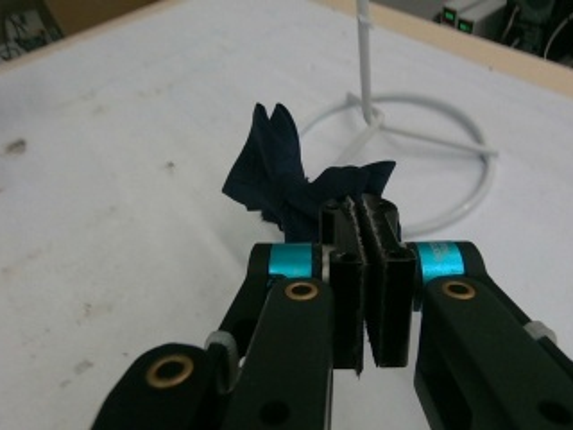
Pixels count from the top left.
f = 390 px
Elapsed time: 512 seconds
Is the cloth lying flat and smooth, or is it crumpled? Crumpled
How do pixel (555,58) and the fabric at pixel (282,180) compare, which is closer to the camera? Looks like the fabric at pixel (282,180).
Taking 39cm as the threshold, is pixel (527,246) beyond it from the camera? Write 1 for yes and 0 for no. 0
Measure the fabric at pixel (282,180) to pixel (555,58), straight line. ~160cm
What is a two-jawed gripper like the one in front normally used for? It is used for grasping and holding objects so they can be moved.
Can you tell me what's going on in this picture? A black robotic gripper with shiny blue bands is at a dark navy piece of cloth above a white surface, with a white wire stand behind it.
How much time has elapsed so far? 512 seconds
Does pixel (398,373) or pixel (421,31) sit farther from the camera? Pixel (421,31), it's more distant.
